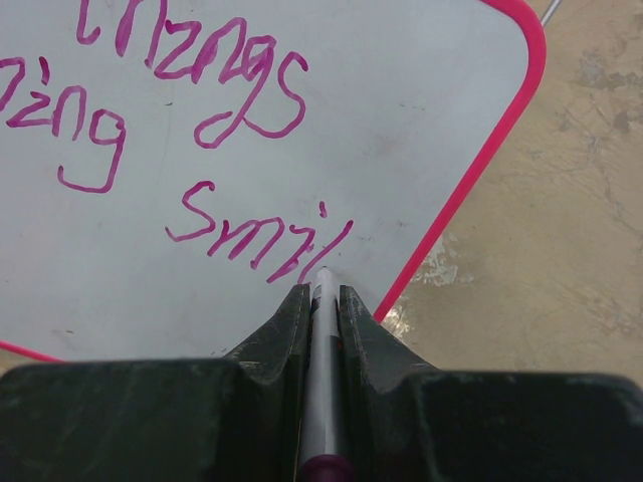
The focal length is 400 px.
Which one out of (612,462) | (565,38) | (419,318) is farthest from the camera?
(565,38)

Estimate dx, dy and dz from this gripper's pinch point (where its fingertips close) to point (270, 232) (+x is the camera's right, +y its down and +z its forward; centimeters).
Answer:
(-2.5, -2.5, 2.6)

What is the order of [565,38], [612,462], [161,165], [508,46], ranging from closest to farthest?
[612,462]
[508,46]
[161,165]
[565,38]

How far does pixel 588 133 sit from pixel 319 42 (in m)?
0.280

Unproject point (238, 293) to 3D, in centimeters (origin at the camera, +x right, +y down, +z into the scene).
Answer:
(-4.4, 2.3, 19.2)

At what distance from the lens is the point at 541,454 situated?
3.1cm

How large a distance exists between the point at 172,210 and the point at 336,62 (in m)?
0.092

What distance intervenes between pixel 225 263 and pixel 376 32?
115 millimetres

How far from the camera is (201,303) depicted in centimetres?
19.8

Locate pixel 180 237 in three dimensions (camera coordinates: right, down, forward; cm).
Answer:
(-6.8, -0.5, 18.0)

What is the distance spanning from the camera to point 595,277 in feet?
0.991

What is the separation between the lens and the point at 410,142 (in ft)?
0.509

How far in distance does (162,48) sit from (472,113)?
0.116m

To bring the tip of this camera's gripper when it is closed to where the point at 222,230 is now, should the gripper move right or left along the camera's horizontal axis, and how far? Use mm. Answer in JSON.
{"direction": "left", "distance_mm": 46}

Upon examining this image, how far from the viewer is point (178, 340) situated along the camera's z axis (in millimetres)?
211

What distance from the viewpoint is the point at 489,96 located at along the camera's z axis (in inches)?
5.65

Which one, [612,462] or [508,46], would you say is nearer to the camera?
[612,462]

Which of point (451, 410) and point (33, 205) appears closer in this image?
point (451, 410)

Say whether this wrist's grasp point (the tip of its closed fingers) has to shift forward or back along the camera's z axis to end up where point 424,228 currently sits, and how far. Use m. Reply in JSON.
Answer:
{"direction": "forward", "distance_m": 0.023}

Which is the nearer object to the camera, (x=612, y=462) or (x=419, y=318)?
(x=612, y=462)

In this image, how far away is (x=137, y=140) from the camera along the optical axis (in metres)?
0.157

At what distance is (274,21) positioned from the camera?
135 mm

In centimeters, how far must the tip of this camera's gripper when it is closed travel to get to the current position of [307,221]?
3.9

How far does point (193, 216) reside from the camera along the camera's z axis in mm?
173

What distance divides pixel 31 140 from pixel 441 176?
0.168 meters

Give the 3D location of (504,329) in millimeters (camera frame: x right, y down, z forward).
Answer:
(131, 62, 293)

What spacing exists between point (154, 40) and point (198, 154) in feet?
0.139
